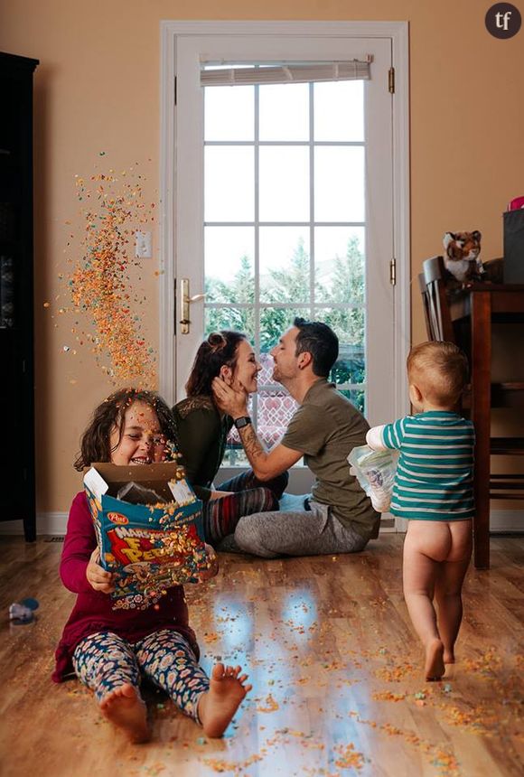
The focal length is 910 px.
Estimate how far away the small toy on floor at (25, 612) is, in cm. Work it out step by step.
Edges: (8, 609), (38, 609)
Physical size ≈ 8.0 cm
Apparent size = 38 − 8 = 30 px
Depth = focal length × physical size ÷ apparent size = 910 × 8.0 ÷ 30 = 242.7 cm
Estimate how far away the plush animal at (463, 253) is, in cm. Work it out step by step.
Edges: (463, 231), (463, 283)
Physical size ≈ 20.7 cm
Apparent size = 283 − 231 = 52 px
Depth = focal length × physical size ÷ apparent size = 910 × 20.7 ÷ 52 = 362.2 cm
